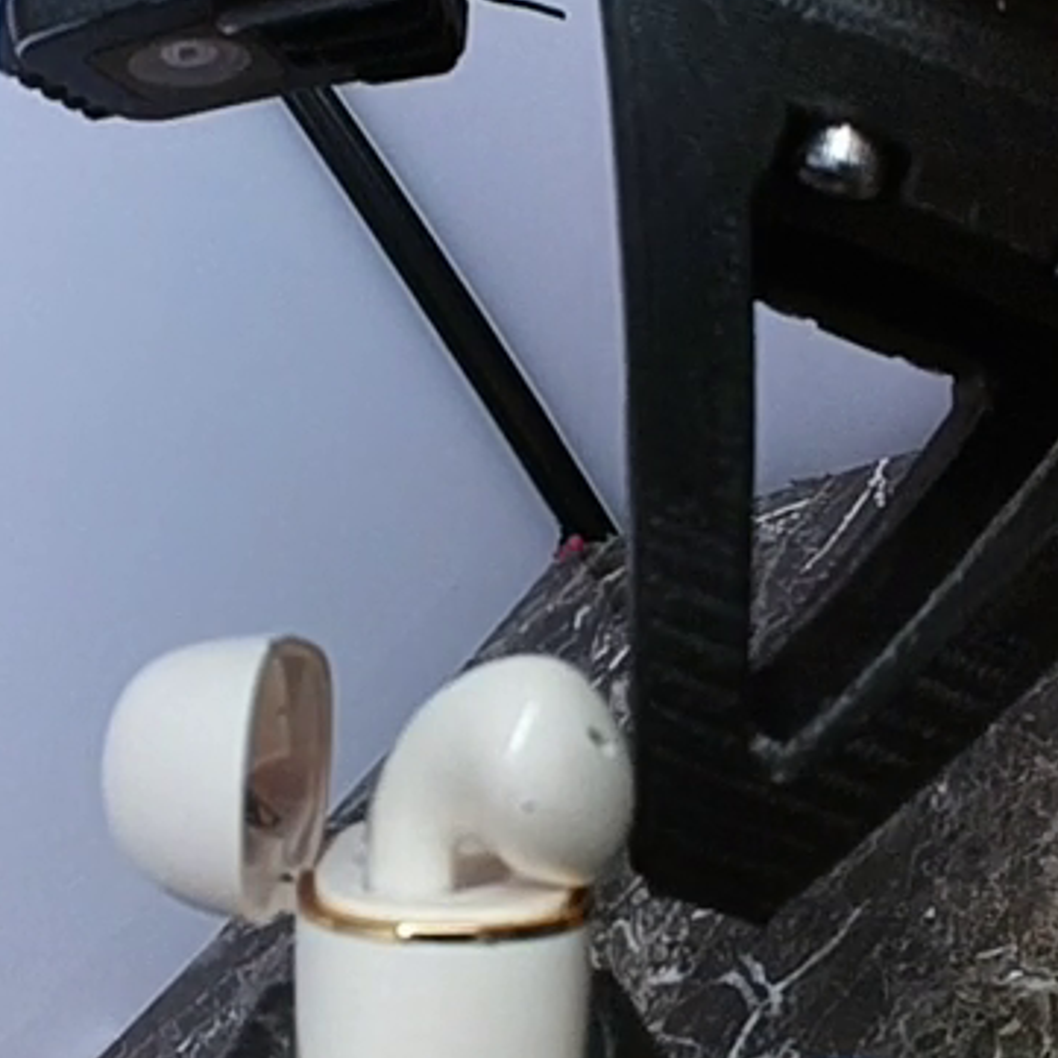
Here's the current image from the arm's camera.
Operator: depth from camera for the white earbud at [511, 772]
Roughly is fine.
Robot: Roughly 6 cm from the viewpoint.
